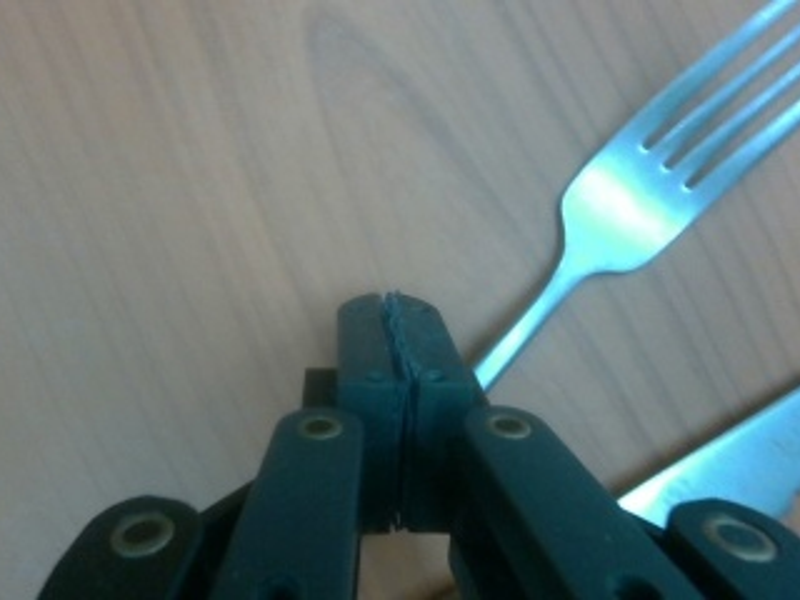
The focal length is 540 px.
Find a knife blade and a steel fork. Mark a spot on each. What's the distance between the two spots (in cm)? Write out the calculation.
Knife blade: pixel (781, 438), depth ≈ 11.0 cm
Steel fork: pixel (616, 188), depth ≈ 11.3 cm
Gap across the image ≈ 6.1 cm
Depth gap = 11.3 − 11.0 = 0.3 cm
Straight-line distance = √(gap across the image² + depth gap²) = √(6.1² + 0.3²) = 6.1 cm
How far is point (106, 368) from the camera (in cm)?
11.2
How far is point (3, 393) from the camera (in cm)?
11.1
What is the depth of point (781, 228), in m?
0.114
